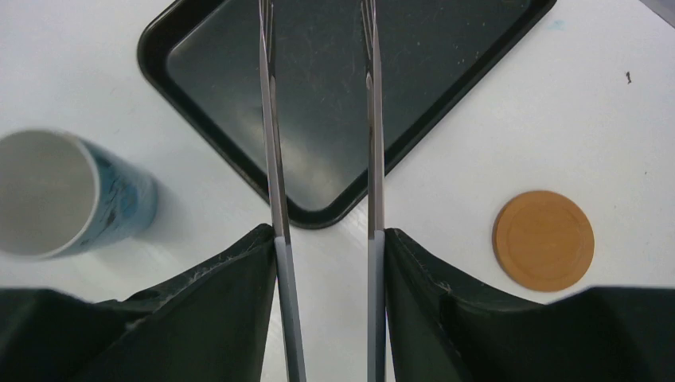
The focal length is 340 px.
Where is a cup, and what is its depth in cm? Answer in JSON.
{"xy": [78, 199], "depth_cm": 27.9}
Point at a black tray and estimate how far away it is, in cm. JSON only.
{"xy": [446, 37], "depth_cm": 32.5}
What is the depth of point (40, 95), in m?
0.31
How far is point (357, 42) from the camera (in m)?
0.32
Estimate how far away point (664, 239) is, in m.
0.31
